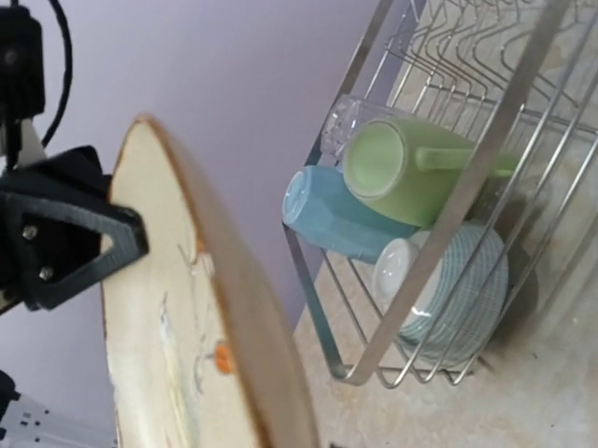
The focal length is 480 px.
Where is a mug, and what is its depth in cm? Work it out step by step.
Pixel: (404, 163)
Edge pixels: (378, 212), (423, 121)
Size in the image = sqrt((423 - 378)^2 + (212 - 121)^2) = 102 px
Actual size ≈ 7.2 cm
Distance = focal length * actual size / size in the image = 480 * 7.2 / 102 = 33.9 cm
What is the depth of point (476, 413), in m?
0.316
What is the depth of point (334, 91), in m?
0.720
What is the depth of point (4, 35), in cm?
18.6
